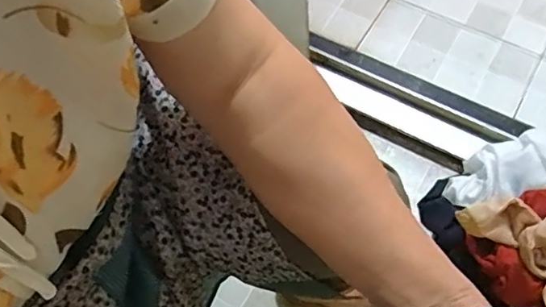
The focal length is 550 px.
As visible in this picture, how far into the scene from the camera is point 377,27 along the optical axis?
1.018m

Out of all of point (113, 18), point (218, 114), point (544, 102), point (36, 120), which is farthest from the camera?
point (544, 102)

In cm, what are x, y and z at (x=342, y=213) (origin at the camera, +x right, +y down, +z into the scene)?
(4.3, 3.7, 33.8)

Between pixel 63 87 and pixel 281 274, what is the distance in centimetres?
22.7

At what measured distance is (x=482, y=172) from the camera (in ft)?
2.375

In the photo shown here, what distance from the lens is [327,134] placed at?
0.343 m

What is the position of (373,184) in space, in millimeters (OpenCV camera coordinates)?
(64, 19, 343)

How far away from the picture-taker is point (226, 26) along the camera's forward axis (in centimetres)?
33.6

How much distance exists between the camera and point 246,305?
0.822 metres

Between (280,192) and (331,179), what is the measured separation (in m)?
0.037

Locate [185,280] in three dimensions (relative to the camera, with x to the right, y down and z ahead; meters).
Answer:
(-0.074, 0.109, 0.472)

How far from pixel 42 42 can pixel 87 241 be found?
0.528ft

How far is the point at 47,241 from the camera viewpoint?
0.310m

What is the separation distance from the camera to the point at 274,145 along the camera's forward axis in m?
0.343

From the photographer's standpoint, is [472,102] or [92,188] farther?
[472,102]

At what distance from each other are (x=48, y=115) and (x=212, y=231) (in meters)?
0.174

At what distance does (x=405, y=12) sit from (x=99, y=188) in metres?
0.845

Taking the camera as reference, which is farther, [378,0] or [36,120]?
[378,0]

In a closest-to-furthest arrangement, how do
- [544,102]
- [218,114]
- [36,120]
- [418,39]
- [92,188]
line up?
1. [36,120]
2. [92,188]
3. [218,114]
4. [544,102]
5. [418,39]

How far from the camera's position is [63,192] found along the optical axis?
313mm

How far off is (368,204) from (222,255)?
6.05 inches

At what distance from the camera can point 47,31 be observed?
0.268 meters

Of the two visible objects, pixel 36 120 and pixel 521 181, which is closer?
pixel 36 120
